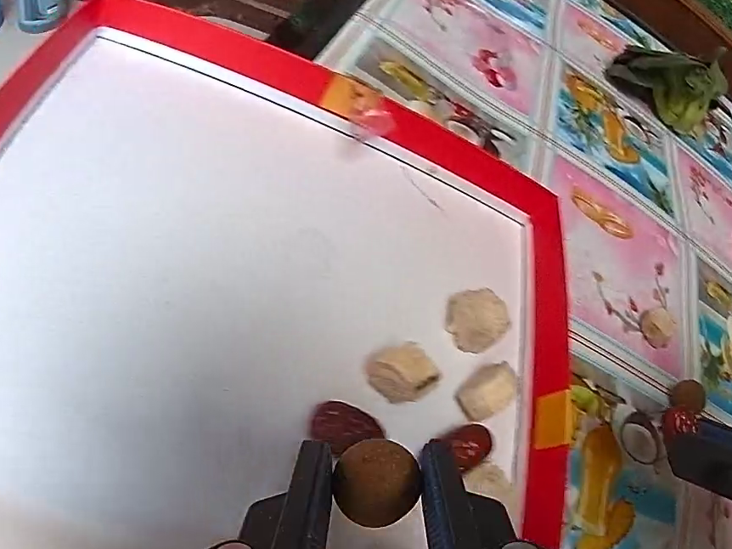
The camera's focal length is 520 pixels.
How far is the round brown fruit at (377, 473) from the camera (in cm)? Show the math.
Actual size ≈ 2.1 cm
Edge pixels: (377, 438), (377, 527)
Apparent size = 527 − 438 = 89 px
Distance = focal length × actual size / apparent size = 520 × 2.1 / 89 = 12.3 cm
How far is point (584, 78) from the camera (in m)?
0.41
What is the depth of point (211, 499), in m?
0.16
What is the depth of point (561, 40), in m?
0.43
